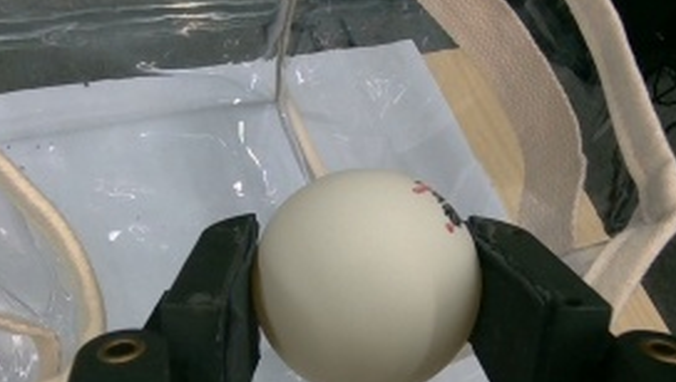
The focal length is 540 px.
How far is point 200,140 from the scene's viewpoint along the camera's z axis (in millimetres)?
342

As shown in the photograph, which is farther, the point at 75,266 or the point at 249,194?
the point at 249,194

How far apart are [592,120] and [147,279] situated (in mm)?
1349

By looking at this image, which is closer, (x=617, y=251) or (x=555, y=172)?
(x=617, y=251)

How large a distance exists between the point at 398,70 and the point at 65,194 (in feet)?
0.817

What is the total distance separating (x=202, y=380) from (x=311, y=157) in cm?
28.7

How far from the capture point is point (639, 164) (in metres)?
0.137

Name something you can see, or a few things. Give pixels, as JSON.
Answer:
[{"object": "white ball", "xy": [369, 284]}]

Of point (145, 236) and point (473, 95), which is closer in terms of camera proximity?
point (145, 236)

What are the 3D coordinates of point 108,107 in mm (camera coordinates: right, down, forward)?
(-143, -52, 334)

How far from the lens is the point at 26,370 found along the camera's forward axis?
0.252 meters

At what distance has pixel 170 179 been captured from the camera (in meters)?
0.323

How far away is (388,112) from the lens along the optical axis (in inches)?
15.53

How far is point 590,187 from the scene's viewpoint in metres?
1.277

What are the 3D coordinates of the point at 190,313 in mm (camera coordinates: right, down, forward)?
(-19, 16, 68)

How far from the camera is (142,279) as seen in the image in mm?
290

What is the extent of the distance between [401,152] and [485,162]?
75mm

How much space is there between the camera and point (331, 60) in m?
0.401
